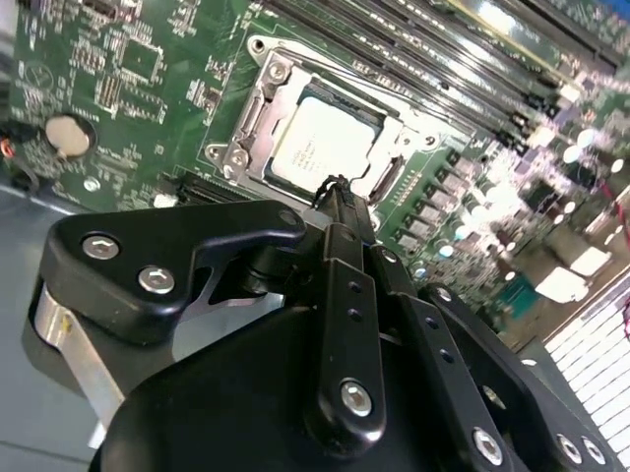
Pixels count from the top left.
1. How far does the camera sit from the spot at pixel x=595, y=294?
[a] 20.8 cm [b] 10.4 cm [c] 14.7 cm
a
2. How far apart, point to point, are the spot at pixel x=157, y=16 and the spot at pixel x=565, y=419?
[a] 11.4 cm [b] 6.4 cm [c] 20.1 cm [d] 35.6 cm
c
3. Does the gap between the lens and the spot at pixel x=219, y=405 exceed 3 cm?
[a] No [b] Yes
b
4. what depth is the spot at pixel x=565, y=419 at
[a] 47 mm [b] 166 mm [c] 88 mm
c
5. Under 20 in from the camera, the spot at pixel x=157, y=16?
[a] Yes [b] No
a
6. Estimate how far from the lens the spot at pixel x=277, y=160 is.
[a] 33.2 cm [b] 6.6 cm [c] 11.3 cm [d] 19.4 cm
d
